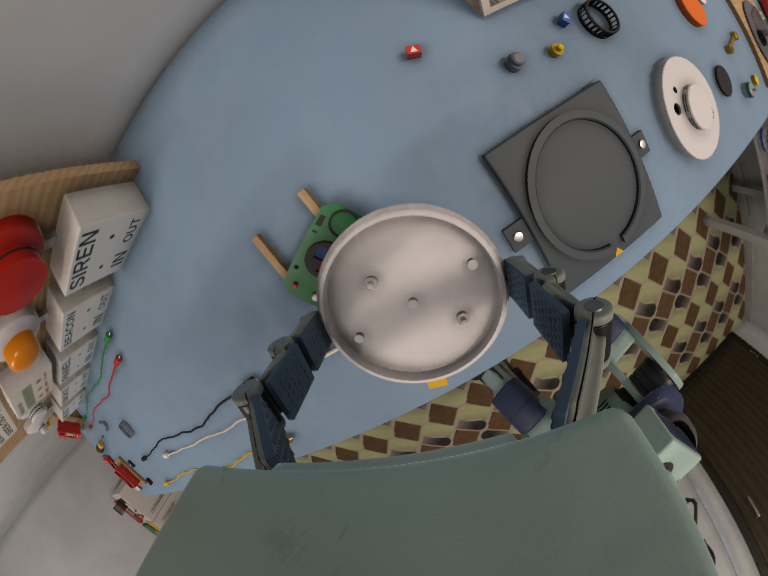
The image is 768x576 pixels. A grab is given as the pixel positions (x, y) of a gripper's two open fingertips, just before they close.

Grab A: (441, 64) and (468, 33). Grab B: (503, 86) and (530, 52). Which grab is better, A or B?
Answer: B

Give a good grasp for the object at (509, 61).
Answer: [[495, 50], [529, 79]]

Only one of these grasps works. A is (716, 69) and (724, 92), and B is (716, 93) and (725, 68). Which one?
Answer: B

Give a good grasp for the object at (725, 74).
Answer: [[712, 57], [728, 104]]

